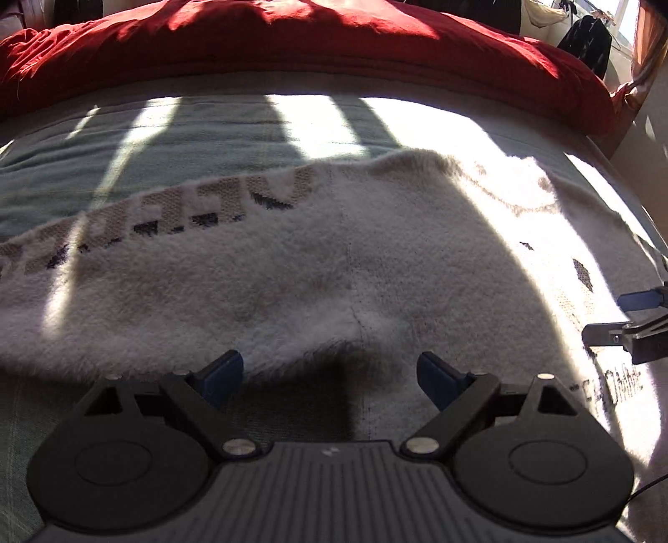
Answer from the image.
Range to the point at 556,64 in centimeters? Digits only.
49.2

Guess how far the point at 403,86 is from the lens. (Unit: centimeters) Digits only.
46.1

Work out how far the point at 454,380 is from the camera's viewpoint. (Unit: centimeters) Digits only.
10.7

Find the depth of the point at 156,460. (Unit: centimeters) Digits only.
4.9

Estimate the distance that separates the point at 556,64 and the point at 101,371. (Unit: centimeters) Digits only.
100.8

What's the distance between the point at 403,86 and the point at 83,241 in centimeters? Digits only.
52.6

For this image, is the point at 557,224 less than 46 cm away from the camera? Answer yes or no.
Yes

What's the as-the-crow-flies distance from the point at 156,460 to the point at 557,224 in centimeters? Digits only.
37.0

